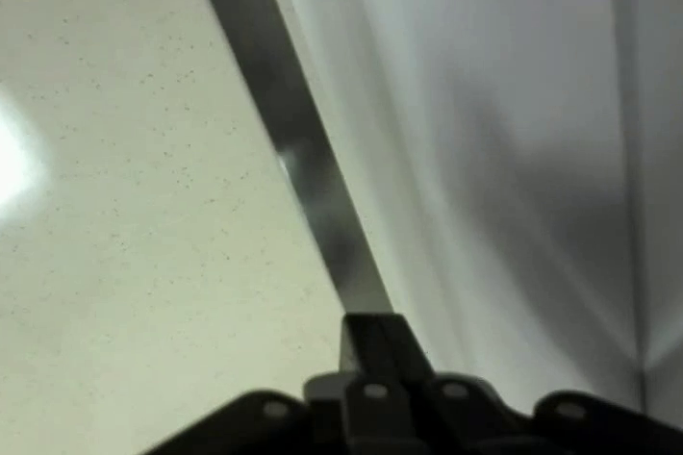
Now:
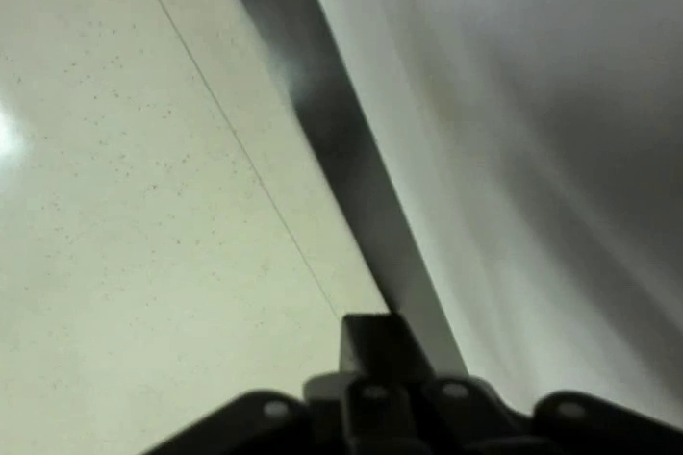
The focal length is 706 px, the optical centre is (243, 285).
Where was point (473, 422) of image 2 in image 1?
on the gripper
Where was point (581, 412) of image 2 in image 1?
on the gripper
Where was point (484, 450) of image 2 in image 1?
on the gripper
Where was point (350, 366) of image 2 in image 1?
on the gripper
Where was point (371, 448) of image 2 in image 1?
on the gripper
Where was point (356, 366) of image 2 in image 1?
on the gripper
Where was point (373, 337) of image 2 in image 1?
on the gripper
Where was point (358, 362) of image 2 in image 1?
on the gripper
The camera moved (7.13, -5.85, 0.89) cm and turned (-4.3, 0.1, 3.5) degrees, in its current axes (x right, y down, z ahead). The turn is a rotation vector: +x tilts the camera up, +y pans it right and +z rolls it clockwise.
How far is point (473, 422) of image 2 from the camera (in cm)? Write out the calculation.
Same point in image 1: it moves with the camera, so can't triangulate
Depth ≈ 11.8 cm
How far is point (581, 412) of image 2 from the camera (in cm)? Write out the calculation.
Same point in image 1: it moves with the camera, so can't triangulate
Depth ≈ 11.8 cm
